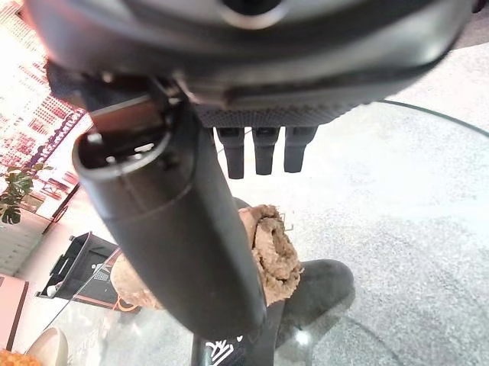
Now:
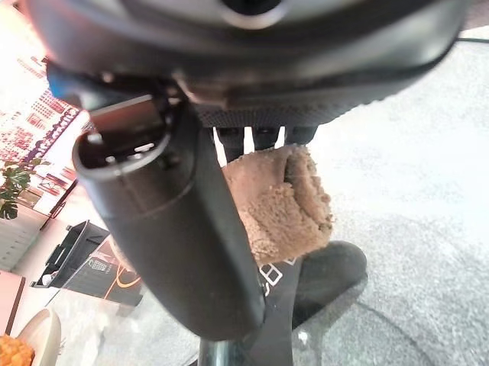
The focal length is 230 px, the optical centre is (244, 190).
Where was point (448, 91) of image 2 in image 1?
[434, 111]
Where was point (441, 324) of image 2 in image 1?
[421, 339]
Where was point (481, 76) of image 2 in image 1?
[467, 97]
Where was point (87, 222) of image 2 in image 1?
[89, 233]
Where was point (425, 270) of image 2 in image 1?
[408, 287]
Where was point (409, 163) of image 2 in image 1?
[396, 181]
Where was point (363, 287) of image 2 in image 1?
[351, 301]
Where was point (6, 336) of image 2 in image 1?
[17, 353]
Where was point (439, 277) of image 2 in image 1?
[421, 295]
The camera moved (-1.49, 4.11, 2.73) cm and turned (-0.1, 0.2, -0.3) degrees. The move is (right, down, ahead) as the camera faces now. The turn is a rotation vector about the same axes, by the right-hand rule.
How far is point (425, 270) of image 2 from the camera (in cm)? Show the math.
Same point in image 1: (408, 287)
Lens distortion: small
Corrected for the turn = (408, 287) rotated by (0.1, -0.2, 0.3) degrees = (406, 287)
Parallax in x = 406 − 425 = -19 px
Pixels from centre = 406 − 244 = 162 px
Depth = (focal length × move right − pixels from centre × move ahead) ÷ parallax = (230 × (-1.49) − 162 × 2.73) ÷ (-19) = (-342.7 − 442.26) ÷ (-19) = -784.96 ÷ (-19) = 41.3 cm
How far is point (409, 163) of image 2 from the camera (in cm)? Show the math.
Same point in image 1: (396, 181)
Lens distortion: small
Corrected for the turn = (396, 181) rotated by (0.1, -0.2, 0.3) degrees = (395, 181)
Parallax in y = 181 − 163 = 18 px
Pixels from centre = 181 − 190 = -9 px
Depth = (focal length × move down − pixels from centre × move ahead) ÷ parallax = (230 × 4.11 − (-9) × 2.73) ÷ 18 = (945.3 − (-24.57)) ÷ 18 = 969.87 ÷ 18 = 53.9 cm
